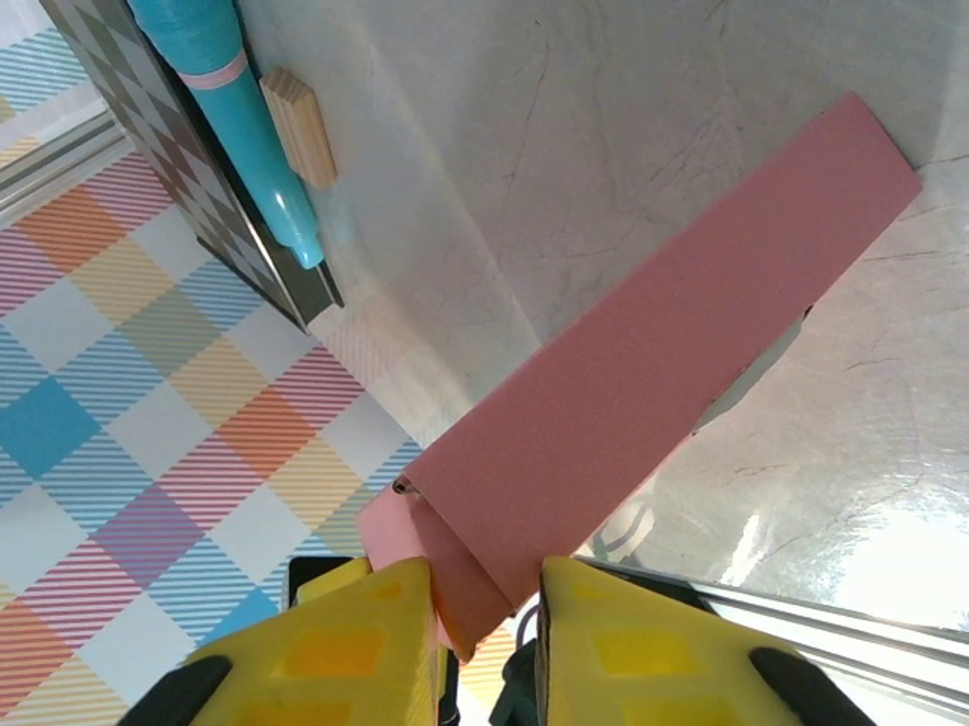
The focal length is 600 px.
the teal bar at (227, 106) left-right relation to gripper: Left
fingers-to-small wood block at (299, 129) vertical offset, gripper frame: Up 4.6 cm
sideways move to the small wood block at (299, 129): Left 9.7 cm
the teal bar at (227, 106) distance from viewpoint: 31.9 cm
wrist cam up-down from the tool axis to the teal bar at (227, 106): Up 5.7 cm
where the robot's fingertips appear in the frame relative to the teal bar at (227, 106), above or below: Below
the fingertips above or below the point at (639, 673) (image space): Above
